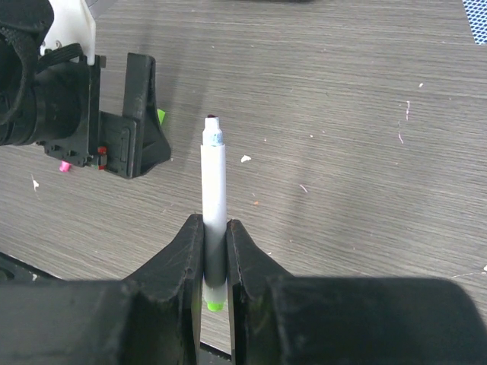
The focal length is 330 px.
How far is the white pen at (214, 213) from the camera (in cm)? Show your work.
True size ≈ 7.6 cm
Edges: (212, 115), (216, 310)
Apparent size = √((216 - 212)² + (310 - 115)²) = 195 px
Distance from the camera = focal length × true size / apparent size = 330 × 7.6 / 195 = 12.9 cm
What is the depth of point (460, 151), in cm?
27.4
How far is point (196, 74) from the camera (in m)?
0.362
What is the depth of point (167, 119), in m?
0.369
